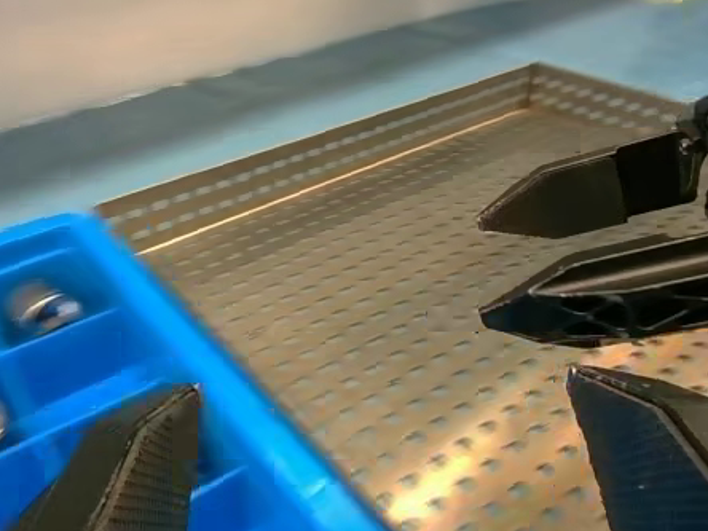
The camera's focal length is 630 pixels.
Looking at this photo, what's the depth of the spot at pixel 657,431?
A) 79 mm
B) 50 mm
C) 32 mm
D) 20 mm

A

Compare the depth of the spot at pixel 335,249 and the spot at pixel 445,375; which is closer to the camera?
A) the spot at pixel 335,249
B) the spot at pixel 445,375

B

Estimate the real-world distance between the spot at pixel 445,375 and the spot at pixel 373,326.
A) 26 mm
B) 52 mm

B

